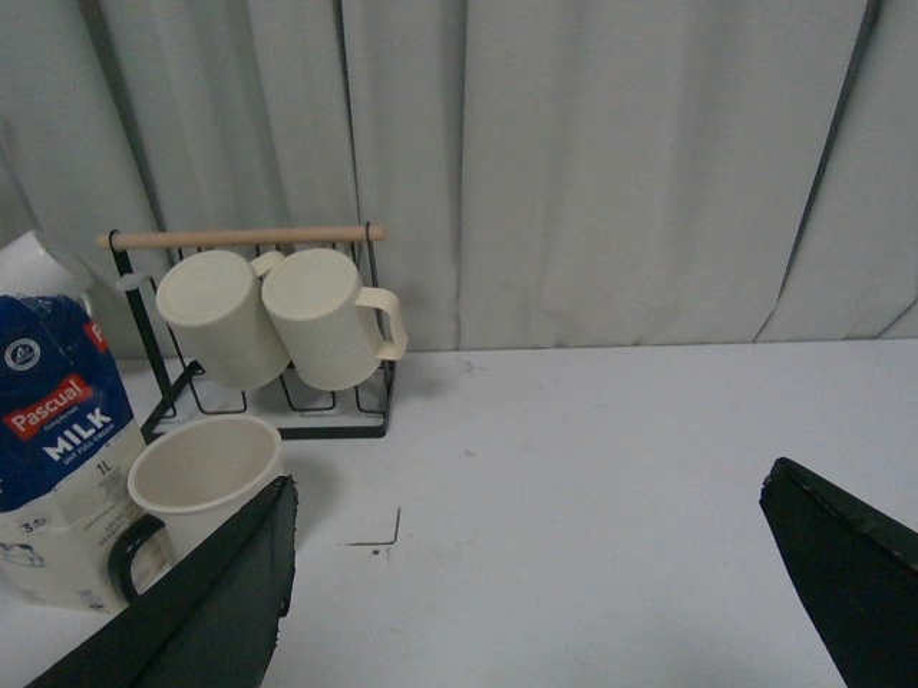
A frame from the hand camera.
[INFO] fingers to the cup located at (x=317, y=300) forward along the tool axis: 0.308 m.
[INFO] sideways alignment to the cup located at (x=317, y=300): Left 0.114 m.
